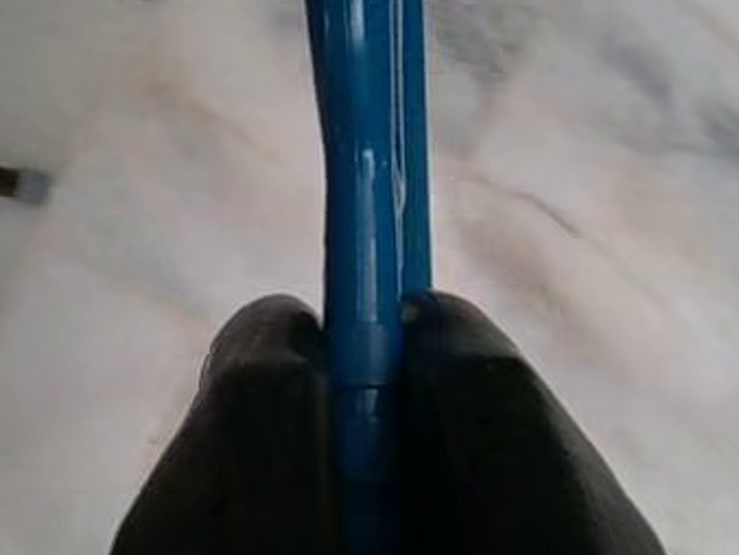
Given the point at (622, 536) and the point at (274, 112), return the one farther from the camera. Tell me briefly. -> The farther one is the point at (274, 112).
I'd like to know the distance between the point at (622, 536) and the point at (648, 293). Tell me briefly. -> About 27.5 in.
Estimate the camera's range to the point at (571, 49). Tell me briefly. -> 29.8 in, roughly.
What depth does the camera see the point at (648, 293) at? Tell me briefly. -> Its depth is about 28.7 in.
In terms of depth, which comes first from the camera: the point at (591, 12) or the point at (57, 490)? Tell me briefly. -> The nearer one is the point at (57, 490).
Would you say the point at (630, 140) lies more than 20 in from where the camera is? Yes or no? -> yes
